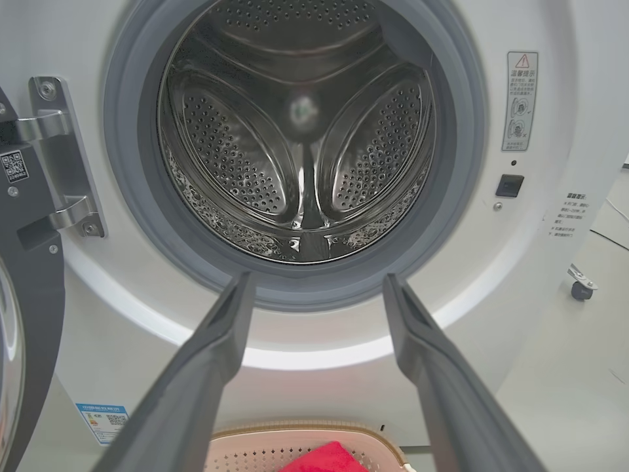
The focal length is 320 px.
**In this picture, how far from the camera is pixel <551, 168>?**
28.1 cm

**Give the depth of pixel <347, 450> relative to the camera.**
41.8 cm

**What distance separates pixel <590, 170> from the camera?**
27.8 cm

